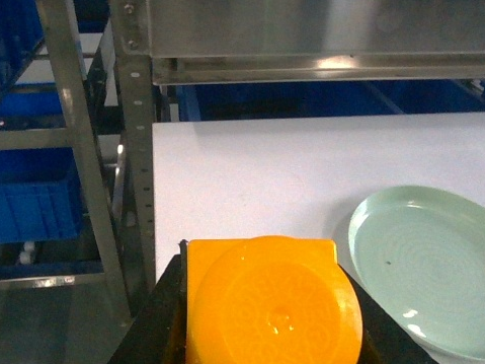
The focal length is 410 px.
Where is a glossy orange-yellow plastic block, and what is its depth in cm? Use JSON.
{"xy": [270, 328], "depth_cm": 6.5}
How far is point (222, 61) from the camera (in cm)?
44.9
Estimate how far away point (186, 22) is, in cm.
40.8
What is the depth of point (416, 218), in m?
0.428
